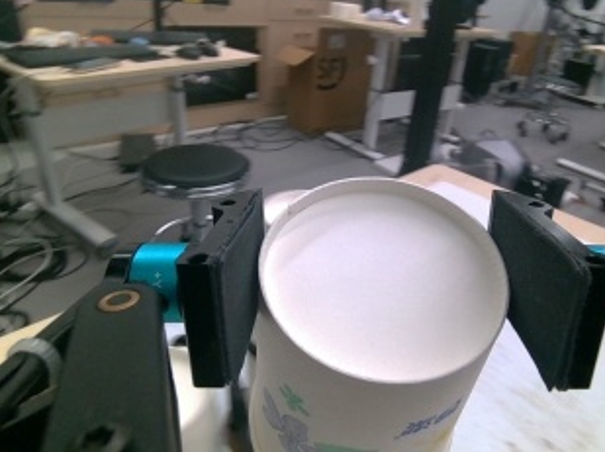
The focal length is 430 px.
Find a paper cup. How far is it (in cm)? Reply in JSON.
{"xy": [386, 300], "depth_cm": 8.5}
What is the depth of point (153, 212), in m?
1.82
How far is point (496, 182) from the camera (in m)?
2.07
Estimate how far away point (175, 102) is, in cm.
186.9
